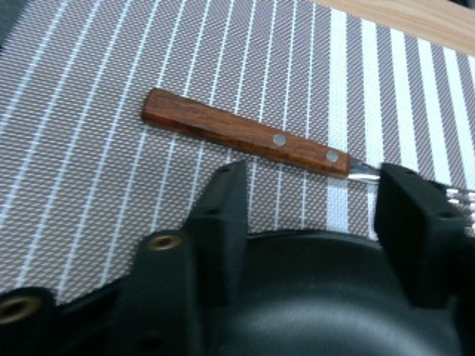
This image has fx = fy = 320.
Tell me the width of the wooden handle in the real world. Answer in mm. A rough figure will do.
15 millimetres
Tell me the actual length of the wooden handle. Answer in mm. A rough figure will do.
98 millimetres
